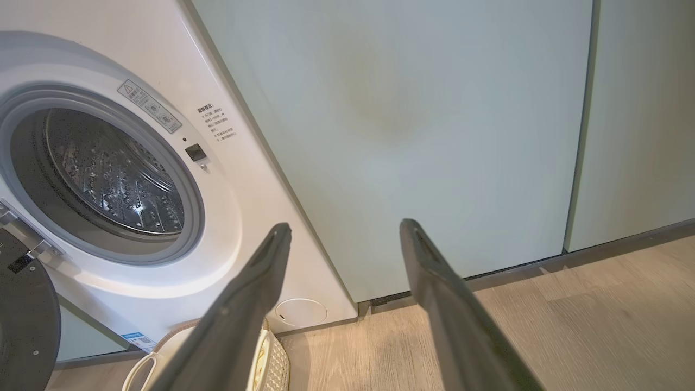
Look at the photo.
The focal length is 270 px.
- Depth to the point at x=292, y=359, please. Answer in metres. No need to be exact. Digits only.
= 0.59
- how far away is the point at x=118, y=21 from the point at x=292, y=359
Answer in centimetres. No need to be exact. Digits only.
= 65
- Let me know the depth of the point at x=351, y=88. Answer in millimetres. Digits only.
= 319
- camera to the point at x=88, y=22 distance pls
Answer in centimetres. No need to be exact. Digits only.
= 27
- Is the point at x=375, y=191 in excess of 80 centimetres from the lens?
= No
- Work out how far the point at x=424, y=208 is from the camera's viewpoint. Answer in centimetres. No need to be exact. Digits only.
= 42
